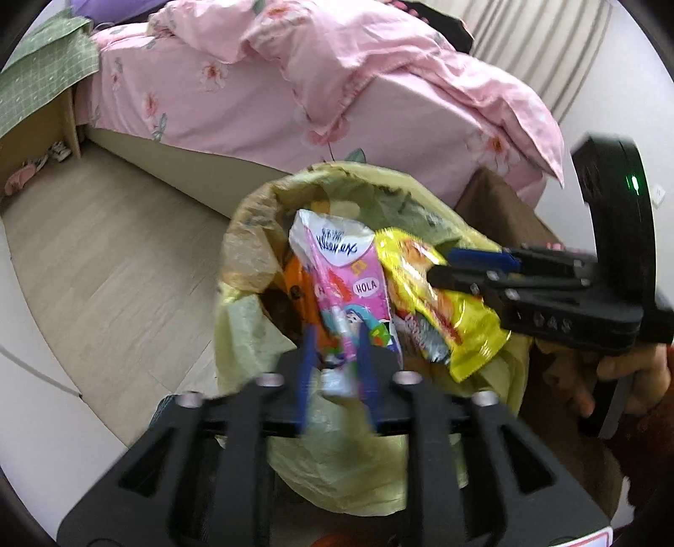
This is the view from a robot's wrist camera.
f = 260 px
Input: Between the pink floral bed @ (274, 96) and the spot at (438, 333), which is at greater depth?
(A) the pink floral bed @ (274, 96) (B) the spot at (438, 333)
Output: A
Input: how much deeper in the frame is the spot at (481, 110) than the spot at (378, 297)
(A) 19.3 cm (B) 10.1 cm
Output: A
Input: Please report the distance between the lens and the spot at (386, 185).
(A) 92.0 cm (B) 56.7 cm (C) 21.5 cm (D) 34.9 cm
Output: C
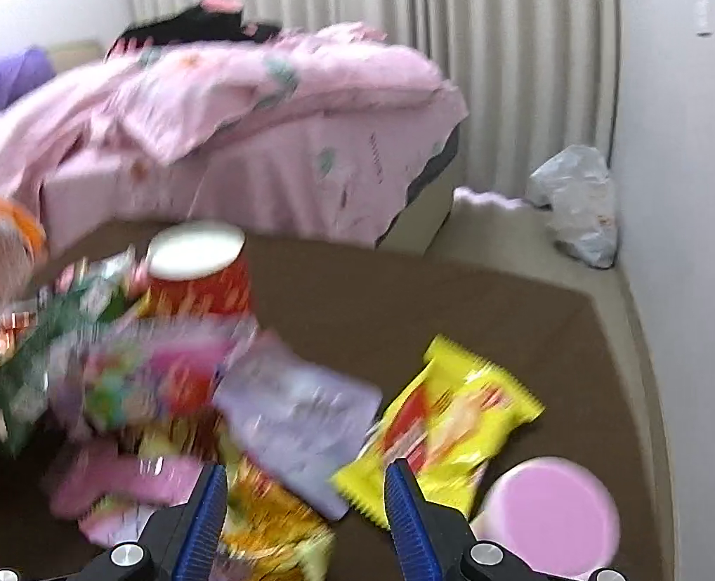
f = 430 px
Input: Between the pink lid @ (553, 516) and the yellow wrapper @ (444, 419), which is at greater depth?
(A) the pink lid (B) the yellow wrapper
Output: B
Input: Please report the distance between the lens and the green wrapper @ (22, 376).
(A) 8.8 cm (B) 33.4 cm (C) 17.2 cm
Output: C
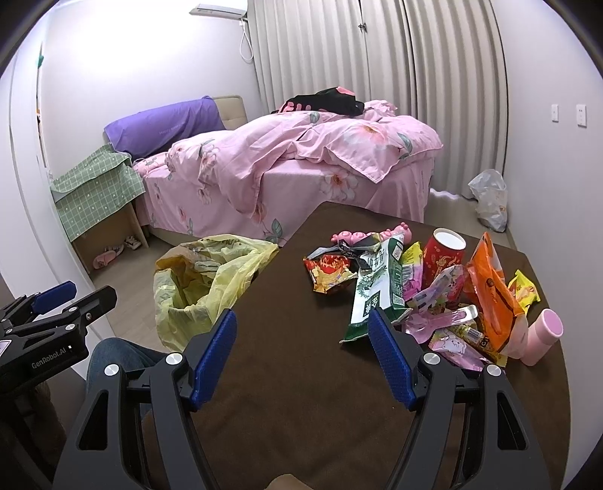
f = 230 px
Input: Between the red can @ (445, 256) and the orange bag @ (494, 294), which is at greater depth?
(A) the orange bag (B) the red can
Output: B
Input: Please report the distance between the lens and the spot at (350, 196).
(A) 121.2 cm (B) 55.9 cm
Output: B
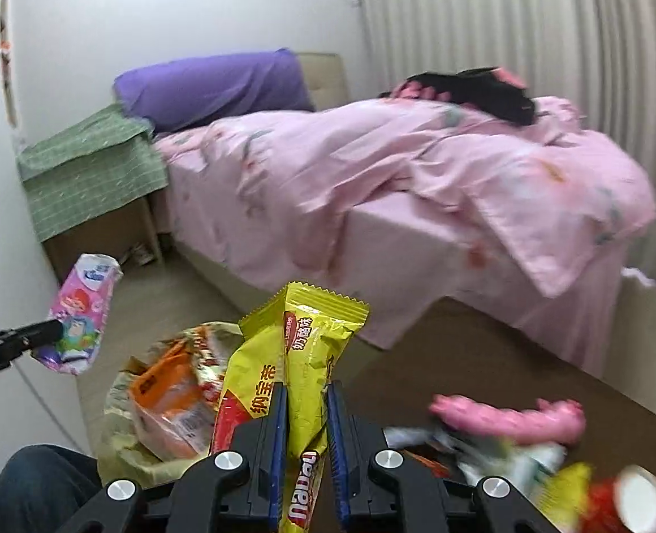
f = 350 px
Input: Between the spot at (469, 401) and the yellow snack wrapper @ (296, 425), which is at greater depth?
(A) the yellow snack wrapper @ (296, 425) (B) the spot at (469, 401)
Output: B
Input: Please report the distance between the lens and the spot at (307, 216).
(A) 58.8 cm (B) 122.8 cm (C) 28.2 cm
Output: A
